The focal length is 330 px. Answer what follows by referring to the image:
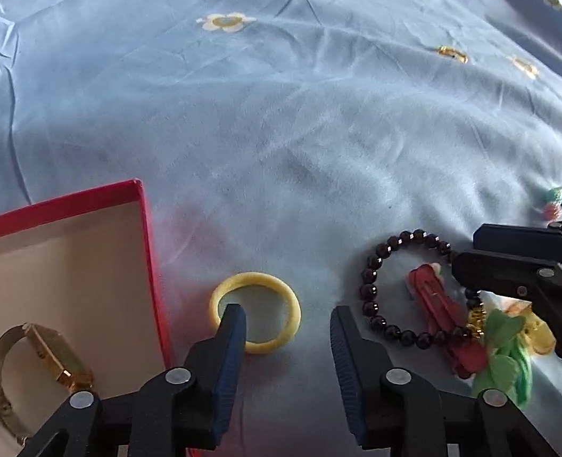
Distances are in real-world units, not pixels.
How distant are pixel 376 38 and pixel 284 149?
148mm

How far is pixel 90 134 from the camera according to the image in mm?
173

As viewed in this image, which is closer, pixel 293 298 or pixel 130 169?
pixel 293 298

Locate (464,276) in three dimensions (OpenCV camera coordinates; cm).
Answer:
(8.5, 2.2, 13.4)

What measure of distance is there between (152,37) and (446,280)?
0.912 feet

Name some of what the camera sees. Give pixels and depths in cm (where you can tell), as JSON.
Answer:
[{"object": "yellow ring", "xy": [256, 313]}, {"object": "red box", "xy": [145, 256]}, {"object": "blue bedsheet", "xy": [249, 95], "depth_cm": 18.3}]

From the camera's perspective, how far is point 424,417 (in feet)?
0.198

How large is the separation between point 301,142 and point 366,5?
221 millimetres

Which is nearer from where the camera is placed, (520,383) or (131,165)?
(520,383)

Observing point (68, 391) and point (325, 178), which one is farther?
point (325, 178)

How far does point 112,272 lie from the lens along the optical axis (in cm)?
13.9

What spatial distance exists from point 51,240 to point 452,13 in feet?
1.567

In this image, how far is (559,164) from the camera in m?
0.189

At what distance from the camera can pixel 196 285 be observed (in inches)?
5.74

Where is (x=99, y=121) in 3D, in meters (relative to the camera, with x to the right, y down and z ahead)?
(-0.114, -0.067, 0.176)

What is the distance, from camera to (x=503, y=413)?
57 millimetres

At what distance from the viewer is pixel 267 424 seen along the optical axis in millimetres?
115

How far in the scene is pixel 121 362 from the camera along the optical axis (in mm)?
120
